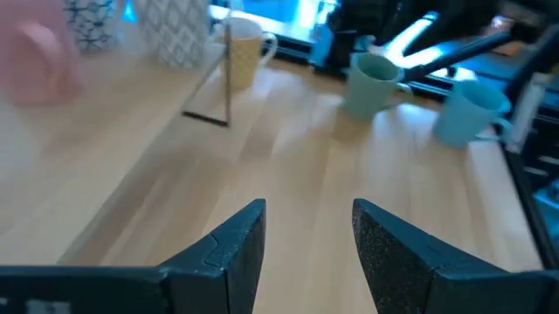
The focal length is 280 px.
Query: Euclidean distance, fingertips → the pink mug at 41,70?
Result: about 28.9 cm
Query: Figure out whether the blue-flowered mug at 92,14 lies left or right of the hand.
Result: left
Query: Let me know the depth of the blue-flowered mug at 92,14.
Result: about 30.5 cm
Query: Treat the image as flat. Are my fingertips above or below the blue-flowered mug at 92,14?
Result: below
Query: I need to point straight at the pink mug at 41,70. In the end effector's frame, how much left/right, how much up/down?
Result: left: 23.0 cm and up: 4.5 cm
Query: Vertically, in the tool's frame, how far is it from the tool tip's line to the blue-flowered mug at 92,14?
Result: up: 10.1 cm
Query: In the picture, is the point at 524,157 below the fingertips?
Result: no
